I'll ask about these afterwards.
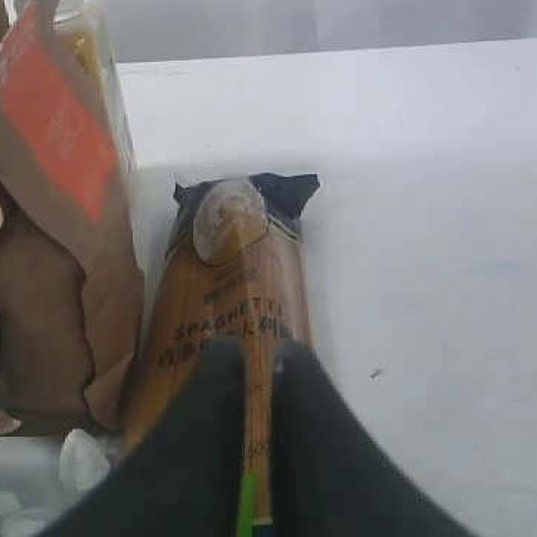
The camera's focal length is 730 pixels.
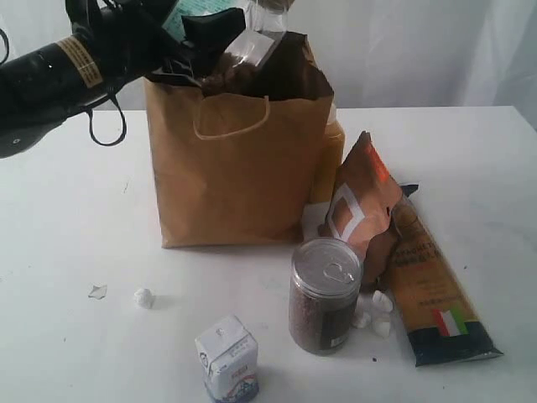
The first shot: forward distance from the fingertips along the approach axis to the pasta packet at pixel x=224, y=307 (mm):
214
